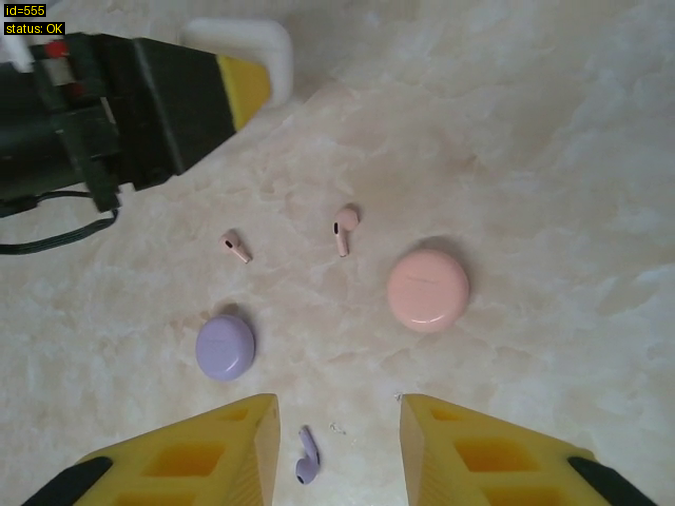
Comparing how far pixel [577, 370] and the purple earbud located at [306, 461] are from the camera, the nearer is pixel [577, 370].
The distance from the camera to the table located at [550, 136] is 242 mm.
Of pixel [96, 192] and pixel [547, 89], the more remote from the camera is pixel [547, 89].
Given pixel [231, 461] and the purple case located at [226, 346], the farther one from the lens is the purple case located at [226, 346].
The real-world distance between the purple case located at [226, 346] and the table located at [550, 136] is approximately 254 mm.
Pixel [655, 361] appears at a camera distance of 204 mm.
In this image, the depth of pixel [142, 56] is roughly 173 mm.
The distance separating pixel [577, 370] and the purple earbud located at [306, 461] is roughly 177 mm.
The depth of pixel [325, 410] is 281 mm.
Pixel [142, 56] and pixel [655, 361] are 278 mm apart.
